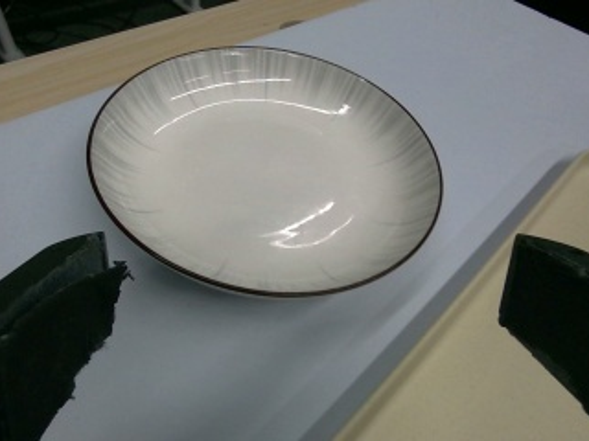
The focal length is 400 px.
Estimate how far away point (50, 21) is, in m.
1.695
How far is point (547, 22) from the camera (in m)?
0.450
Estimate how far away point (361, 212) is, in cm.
23.3
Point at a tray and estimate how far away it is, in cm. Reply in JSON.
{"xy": [525, 366], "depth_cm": 18.3}
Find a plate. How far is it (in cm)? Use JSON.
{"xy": [267, 166], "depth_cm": 24.4}
